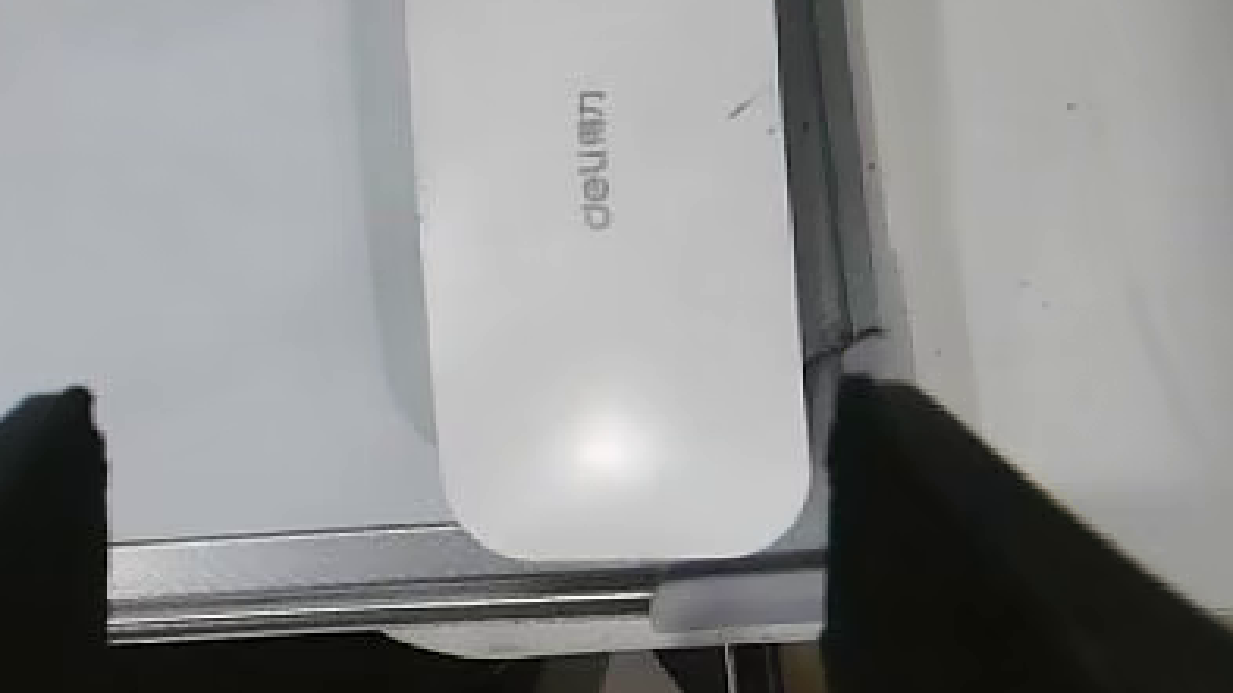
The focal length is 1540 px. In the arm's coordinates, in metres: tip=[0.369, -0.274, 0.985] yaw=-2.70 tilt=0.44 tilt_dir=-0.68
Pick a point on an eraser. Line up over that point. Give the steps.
Eraser: at (603, 164)
Spot straight below the gripper: (608, 284)
Offset right in the image ≈ -0.001 m
Offset up in the image ≈ 0.021 m
Image right, in the arm's axes = (cos(yaw), sin(yaw)) = (cos(-2.70), sin(-2.70)) = (-0.904, -0.427)
Image up, in the arm's axes = (-sin(yaw), cos(yaw)) = (0.427, -0.904)
Move = offset right · image right + offset up · image up = -0.001 · (-0.904, -0.427) + 0.021 · (0.427, -0.904) = (0.010, -0.019) m
Goal = tip + move = (0.369, -0.274) + (0.010, -0.019) = (0.379, -0.293) m
Distance to move = √(0.010² + (-0.019)²) = 0.021 m
Lined up before moving (within 0.02 m)? 0.021 ≥ 0.02, so no
